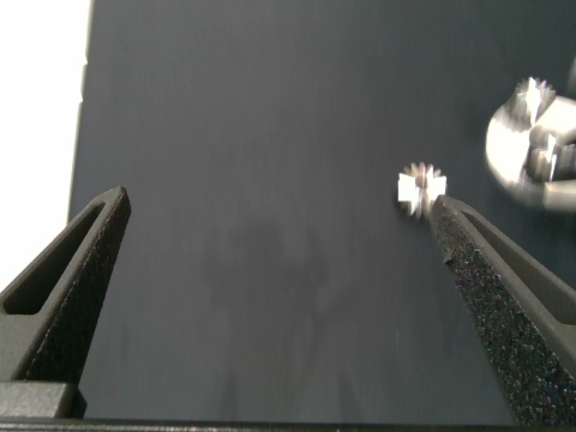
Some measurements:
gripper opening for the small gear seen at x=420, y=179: 0.046 m
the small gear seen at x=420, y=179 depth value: 0.417 m
